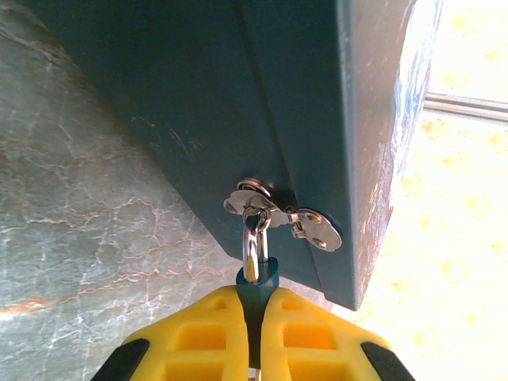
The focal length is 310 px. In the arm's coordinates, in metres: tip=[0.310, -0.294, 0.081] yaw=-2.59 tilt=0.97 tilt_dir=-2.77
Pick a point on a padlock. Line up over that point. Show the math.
Padlock: pixel (255, 279)
Going straight down, the gripper lands at: (117, 223)
Gap right in the image ~ -0.001 m
Gap up in the image ~ 0.014 m (as if seen from straight overhead; perspective puts the point's pixel below the landing spot)
Image right, in the arm's axes = (cos(yaw), sin(yaw)) = (cos(-2.59), sin(-2.59)) = (-0.852, -0.524)
Image up, in the arm's axes = (-sin(yaw), cos(yaw)) = (0.524, -0.852)
Move = gap right * image right + gap up * image up = -0.001 * (-0.852, -0.524) + 0.014 * (0.524, -0.852) = (0.008, -0.011) m
Target = tip + move = (0.310, -0.294) + (0.008, -0.011) = (0.318, -0.305) m
Length of the move = sqrt(0.008**2 + (-0.011)**2) = 0.014 m
Lined up before the move (within 0.02 m)? 0.014 < 0.02, so yes
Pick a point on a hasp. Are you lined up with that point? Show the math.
Hasp: pixel (290, 216)
Going straight down, the gripper lands at: (117, 223)
Gap right in the image ~ 0.015 m
Gap up in the image ~ 0.026 m
Image right, in the arm's axes = (cos(yaw), sin(yaw)) = (cos(-2.59), sin(-2.59)) = (-0.852, -0.524)
Image up, in the arm's axes = (-sin(yaw), cos(yaw)) = (0.524, -0.852)
Move = gap right * image right + gap up * image up = 0.015 * (-0.852, -0.524) + 0.026 * (0.524, -0.852) = (0.001, -0.030) m
Target = tip + move = (0.310, -0.294) + (0.001, -0.030) = (0.311, -0.324) m
Length of the move = sqrt(0.001**2 + (-0.030)**2) = 0.030 m
Lined up (within 0.02 m)? 0.030 >= 0.02, so no
